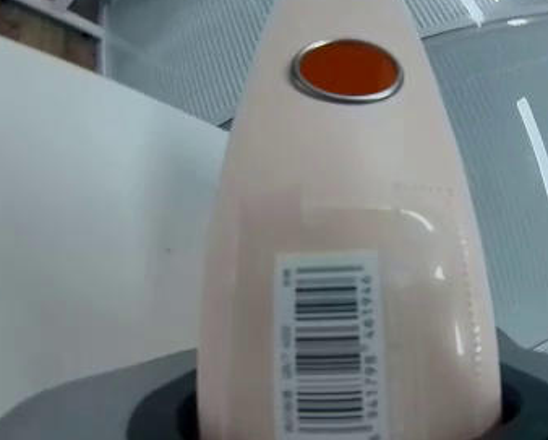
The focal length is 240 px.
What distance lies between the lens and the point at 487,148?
49.5 cm

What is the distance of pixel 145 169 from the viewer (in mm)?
216

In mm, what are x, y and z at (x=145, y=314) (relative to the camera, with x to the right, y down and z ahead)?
(-93, 64, 168)

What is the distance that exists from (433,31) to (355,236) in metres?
0.825

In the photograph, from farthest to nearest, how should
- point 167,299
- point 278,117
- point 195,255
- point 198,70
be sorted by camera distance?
point 198,70
point 195,255
point 167,299
point 278,117

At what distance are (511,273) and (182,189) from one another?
84.0 centimetres

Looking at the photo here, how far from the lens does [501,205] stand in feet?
1.614

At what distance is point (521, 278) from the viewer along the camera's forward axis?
47.9cm

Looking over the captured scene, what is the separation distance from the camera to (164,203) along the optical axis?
0.225 m

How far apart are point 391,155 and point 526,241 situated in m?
0.783

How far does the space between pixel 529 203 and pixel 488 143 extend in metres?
0.226

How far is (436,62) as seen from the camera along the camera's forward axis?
0.524 meters

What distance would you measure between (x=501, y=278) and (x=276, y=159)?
31.52 inches

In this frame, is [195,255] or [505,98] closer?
[195,255]

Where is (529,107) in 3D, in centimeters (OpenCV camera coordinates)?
(72.0, -34.9, 42.3)

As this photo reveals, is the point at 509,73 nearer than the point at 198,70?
Yes

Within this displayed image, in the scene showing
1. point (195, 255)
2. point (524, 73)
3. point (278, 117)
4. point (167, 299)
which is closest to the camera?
point (278, 117)

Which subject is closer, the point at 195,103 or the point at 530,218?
the point at 530,218

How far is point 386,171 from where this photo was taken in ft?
0.279

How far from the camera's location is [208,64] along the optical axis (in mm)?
795

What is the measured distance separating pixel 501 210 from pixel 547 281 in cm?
30.9

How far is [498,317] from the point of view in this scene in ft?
1.689

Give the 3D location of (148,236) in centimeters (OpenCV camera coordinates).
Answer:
(-10.0, 1.2, 19.6)
